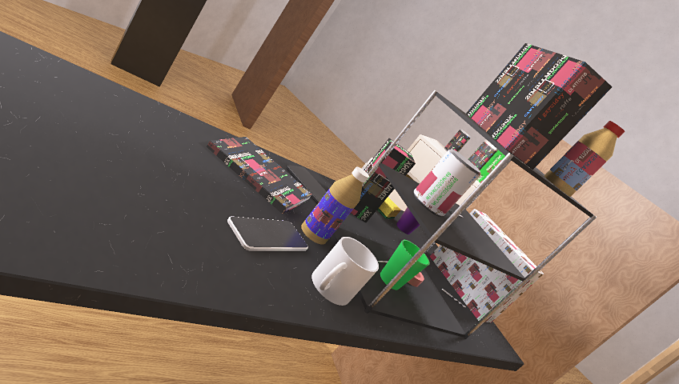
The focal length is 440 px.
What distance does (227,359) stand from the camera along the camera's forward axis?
1402 millimetres

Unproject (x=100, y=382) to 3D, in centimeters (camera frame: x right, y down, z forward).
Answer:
(-60.4, 48.1, 110.4)

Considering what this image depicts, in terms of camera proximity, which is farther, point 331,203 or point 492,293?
point 492,293

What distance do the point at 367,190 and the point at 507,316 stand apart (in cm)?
58.5

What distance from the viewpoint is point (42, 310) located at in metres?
1.157

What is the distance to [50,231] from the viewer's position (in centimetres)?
48.0

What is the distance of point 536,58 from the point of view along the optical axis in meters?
0.737

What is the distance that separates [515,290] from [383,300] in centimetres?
27.1

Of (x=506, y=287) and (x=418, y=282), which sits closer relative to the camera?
(x=418, y=282)

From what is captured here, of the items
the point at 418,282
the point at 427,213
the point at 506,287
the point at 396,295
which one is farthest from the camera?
the point at 506,287

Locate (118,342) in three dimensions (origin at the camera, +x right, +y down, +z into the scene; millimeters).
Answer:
(-616, 419, 1220)

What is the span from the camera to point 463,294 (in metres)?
1.076

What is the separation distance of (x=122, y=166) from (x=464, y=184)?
22.21 inches

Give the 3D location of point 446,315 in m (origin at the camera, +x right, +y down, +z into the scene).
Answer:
(0.227, 0.263, 0.927)

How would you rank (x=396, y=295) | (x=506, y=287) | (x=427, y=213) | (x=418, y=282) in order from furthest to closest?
(x=506, y=287) → (x=418, y=282) → (x=396, y=295) → (x=427, y=213)

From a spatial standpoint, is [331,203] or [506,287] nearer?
[331,203]

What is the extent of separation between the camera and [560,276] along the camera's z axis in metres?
1.175

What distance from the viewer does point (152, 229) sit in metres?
0.584

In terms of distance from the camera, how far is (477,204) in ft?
4.748

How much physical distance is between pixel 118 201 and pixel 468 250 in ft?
1.823

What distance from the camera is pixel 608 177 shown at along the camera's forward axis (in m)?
1.166

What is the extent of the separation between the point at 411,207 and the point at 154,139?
0.467 m

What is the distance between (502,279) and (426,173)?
1.013m
